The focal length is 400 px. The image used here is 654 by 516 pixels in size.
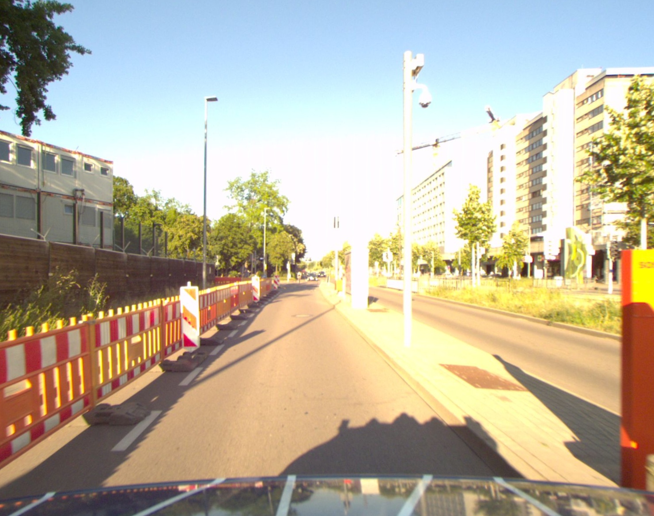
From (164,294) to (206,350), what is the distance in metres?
9.70

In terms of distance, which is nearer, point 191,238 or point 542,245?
point 191,238

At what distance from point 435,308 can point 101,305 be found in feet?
39.3

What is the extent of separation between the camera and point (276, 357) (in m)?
7.62

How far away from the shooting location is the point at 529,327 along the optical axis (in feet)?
37.0

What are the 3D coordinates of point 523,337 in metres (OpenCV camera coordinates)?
(4.56, 1.89, 9.88)

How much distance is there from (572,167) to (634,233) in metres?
36.3

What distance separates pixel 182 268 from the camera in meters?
21.3

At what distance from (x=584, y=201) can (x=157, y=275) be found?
8302 cm

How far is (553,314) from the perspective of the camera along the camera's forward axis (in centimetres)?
1167

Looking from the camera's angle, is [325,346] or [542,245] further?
[542,245]

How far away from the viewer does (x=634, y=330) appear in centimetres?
273

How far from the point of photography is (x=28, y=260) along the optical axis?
8929mm

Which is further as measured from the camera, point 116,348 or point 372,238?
point 372,238

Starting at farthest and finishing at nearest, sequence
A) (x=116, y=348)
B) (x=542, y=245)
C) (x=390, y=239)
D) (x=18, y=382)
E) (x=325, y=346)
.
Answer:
(x=542, y=245) → (x=390, y=239) → (x=325, y=346) → (x=116, y=348) → (x=18, y=382)

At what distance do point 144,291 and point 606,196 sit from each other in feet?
52.4

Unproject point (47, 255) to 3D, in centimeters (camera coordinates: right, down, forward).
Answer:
(-712, -5, 961)

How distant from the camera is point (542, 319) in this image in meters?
11.8

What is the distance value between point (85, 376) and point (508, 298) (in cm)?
1588

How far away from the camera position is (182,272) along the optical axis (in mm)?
21394

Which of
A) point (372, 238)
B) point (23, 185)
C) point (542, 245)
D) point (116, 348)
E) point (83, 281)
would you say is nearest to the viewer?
point (116, 348)

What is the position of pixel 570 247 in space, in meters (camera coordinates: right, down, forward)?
(35.28, -1.31, 62.69)

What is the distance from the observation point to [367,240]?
165 ft
